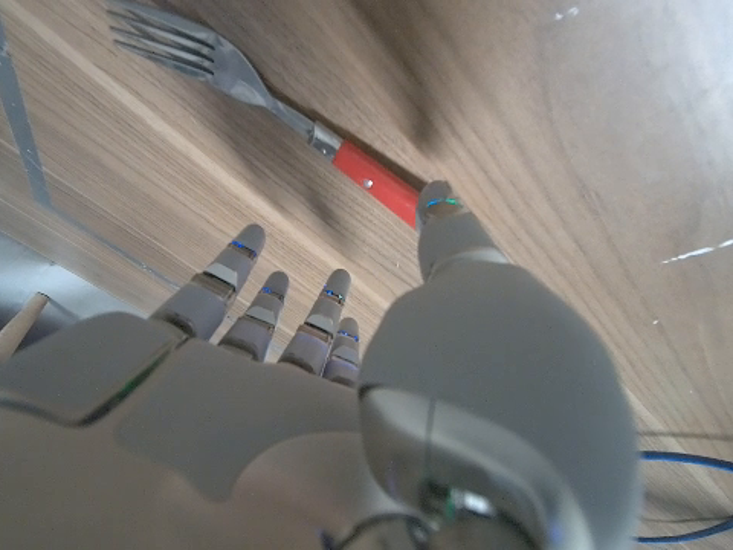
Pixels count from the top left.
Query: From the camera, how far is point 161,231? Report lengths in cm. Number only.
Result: 31.8
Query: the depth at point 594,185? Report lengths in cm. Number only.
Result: 14.7
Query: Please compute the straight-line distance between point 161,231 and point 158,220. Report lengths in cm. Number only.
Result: 1.9
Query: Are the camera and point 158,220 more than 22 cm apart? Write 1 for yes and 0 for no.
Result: 1
